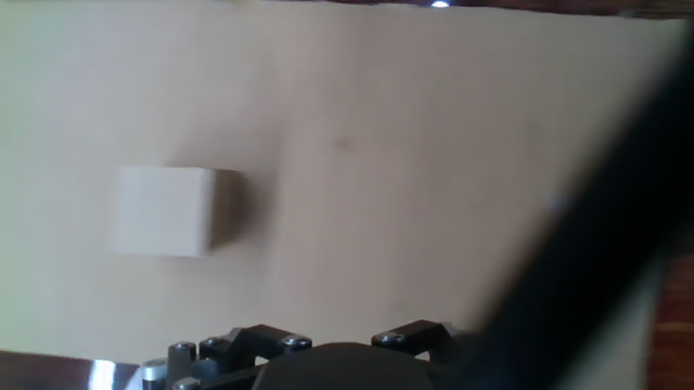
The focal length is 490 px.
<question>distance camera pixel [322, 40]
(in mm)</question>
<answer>364 mm</answer>
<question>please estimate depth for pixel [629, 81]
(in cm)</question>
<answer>34.8 cm</answer>
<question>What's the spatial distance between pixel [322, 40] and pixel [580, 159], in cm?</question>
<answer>20.6 cm</answer>
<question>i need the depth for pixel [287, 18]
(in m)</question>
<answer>0.366 m</answer>
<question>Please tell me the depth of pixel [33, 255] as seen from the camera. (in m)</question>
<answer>0.379 m</answer>
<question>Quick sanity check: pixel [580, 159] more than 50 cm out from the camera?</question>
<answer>nope</answer>
